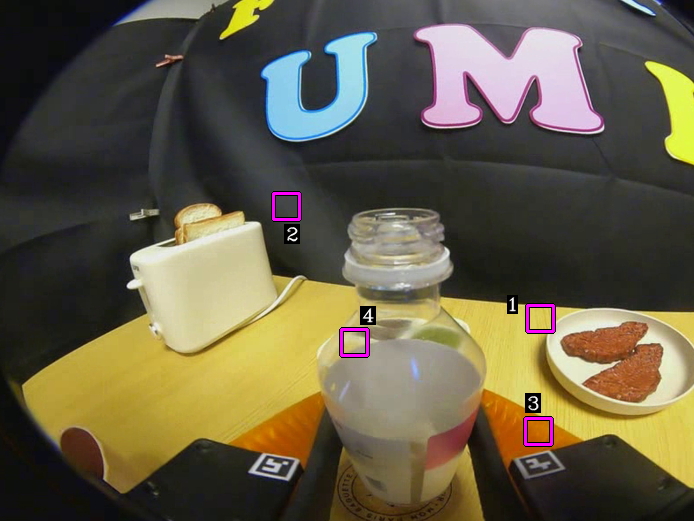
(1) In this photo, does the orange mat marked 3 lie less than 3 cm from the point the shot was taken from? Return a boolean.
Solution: False
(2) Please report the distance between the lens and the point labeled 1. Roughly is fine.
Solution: It's about 30 cm away.
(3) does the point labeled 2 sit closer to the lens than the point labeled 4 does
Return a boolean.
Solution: False
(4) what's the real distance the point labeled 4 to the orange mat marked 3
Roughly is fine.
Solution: Estimated: 8 cm.
